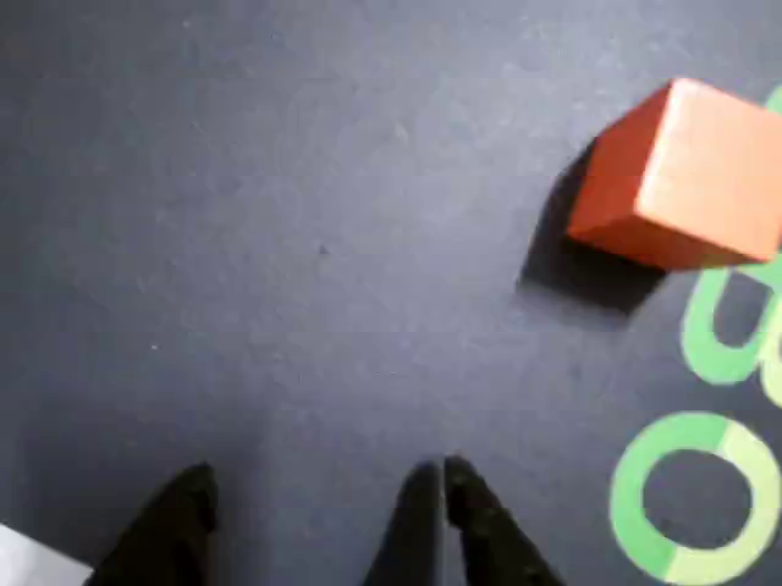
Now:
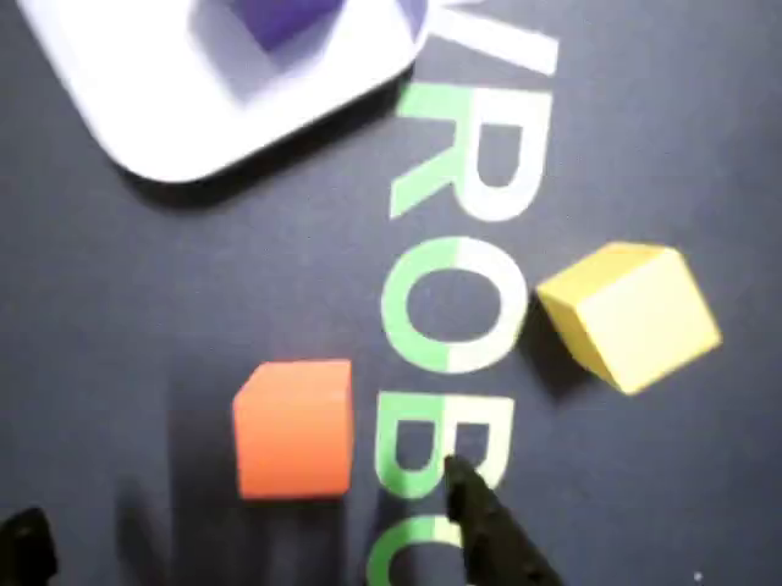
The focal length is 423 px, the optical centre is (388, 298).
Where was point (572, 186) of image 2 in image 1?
out of view
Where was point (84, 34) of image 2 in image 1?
out of view
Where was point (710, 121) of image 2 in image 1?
out of view
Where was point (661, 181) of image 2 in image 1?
out of view
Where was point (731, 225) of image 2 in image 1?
out of view
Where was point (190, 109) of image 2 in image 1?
out of view
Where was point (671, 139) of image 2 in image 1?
out of view
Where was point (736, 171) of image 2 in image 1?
out of view
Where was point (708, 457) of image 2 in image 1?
out of view
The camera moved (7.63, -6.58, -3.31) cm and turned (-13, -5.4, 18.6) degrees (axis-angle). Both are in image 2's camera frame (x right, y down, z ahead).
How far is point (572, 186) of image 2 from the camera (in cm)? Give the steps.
In image 1: out of view, so can't triangulate
Estimated depth ~ 11.9 cm
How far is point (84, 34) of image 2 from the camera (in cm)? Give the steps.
In image 1: out of view, so can't triangulate
Estimated depth ~ 10.6 cm
